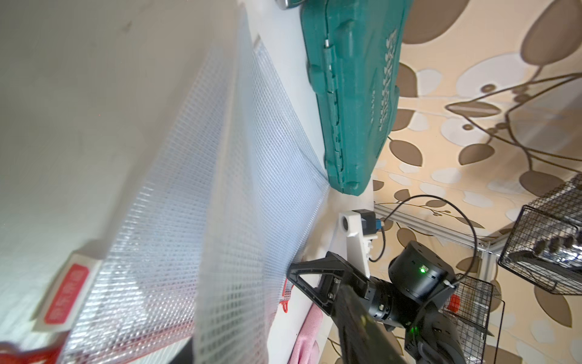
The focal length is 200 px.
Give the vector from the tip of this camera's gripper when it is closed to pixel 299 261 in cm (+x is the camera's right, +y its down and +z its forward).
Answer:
(1.4, 6.3, 21.2)

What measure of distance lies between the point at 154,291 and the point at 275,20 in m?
0.190

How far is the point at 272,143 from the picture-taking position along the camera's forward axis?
18.2 centimetres

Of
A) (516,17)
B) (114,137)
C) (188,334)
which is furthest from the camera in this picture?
(516,17)

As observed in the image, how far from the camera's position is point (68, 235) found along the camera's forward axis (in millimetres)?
86

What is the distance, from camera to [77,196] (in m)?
0.085

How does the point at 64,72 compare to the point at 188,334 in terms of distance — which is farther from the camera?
the point at 188,334

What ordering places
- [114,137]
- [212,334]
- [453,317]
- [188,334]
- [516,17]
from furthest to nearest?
1. [453,317]
2. [516,17]
3. [188,334]
4. [114,137]
5. [212,334]

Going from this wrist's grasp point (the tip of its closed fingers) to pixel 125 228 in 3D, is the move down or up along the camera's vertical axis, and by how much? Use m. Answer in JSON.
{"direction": "up", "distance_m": 0.028}

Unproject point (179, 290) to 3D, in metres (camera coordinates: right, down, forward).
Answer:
(-0.077, 0.071, 0.141)

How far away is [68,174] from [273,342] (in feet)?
1.111

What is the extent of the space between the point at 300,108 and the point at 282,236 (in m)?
0.137

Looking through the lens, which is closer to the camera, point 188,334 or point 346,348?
point 346,348

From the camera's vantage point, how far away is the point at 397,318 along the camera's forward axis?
30.4 centimetres

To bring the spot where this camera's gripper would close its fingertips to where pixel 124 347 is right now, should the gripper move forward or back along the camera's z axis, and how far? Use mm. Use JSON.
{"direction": "forward", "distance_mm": 24}

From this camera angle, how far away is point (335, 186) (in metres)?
0.316

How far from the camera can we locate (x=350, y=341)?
7.4 cm

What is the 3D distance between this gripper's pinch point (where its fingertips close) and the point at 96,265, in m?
0.094

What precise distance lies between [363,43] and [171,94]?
14.5 cm

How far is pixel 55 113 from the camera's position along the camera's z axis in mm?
74

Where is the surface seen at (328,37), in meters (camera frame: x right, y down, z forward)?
(0.030, -0.107, 0.161)

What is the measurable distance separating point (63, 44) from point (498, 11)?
401 mm

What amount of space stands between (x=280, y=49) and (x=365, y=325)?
0.172m

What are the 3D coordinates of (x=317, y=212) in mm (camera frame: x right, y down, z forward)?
(43, 45, 314)

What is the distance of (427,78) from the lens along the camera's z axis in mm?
347

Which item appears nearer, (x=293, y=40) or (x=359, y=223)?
(x=293, y=40)

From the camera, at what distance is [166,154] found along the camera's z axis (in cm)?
11.0
